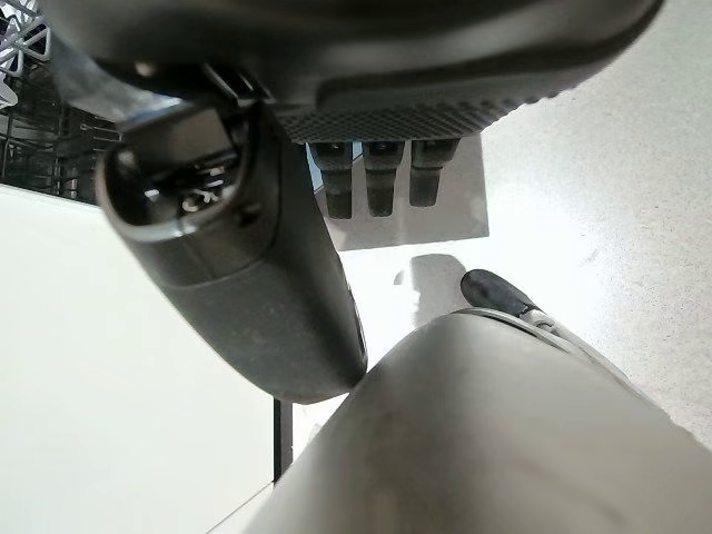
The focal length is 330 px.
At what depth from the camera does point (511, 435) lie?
79mm

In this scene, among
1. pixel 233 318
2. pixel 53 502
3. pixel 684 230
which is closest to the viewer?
pixel 233 318

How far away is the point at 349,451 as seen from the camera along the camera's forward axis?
2.73 inches

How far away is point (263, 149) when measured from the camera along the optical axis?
50 mm

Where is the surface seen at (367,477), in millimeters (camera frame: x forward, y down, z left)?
(64, 38, -2)

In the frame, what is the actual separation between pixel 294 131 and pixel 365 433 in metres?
0.066

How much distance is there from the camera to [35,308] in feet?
1.056

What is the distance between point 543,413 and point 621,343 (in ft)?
1.903

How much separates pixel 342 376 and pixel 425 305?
554 mm

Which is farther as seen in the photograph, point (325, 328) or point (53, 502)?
point (53, 502)

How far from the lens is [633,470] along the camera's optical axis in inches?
3.52

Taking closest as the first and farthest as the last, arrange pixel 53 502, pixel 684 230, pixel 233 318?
pixel 233 318
pixel 53 502
pixel 684 230

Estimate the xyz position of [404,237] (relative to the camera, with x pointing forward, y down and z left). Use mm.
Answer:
(648, -78, -94)

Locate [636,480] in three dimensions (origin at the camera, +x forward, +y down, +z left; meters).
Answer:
(0.086, 0.052, -0.072)

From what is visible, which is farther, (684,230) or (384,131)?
(684,230)

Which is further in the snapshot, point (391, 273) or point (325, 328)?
point (391, 273)

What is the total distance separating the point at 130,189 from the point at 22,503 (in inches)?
16.48

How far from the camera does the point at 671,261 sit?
0.521 meters

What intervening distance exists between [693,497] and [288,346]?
4.59 inches

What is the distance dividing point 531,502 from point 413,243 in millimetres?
587

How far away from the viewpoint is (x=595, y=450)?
0.091 meters

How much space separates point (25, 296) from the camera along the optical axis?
0.315 meters

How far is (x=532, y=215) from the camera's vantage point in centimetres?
57.7
